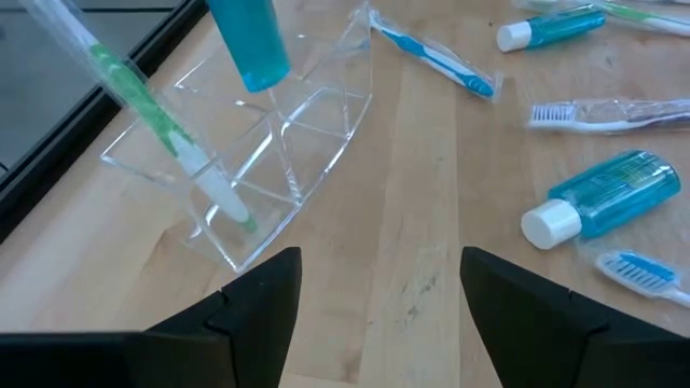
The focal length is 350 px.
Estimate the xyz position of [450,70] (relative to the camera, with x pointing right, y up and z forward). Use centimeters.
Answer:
(8.7, 10.8, 29.5)

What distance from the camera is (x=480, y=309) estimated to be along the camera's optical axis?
0.093 meters

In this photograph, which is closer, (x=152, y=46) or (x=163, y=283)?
(x=163, y=283)

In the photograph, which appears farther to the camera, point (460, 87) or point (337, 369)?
point (460, 87)

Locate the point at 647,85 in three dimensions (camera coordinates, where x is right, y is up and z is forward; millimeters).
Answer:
(234, 87, 269)

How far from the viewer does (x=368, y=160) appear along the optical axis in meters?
0.251

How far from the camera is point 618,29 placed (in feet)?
1.048

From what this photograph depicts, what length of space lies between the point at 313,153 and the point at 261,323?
19.6 centimetres

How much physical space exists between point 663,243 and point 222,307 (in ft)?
0.766

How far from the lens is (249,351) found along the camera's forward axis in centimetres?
6.7

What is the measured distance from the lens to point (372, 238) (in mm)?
211

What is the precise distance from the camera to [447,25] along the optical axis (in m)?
0.355

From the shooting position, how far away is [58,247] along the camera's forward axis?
0.230 metres

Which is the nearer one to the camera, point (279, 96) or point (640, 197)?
point (640, 197)

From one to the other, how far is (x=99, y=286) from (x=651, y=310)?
0.992ft

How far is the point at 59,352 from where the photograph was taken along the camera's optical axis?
36 mm

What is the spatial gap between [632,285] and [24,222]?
0.380 meters
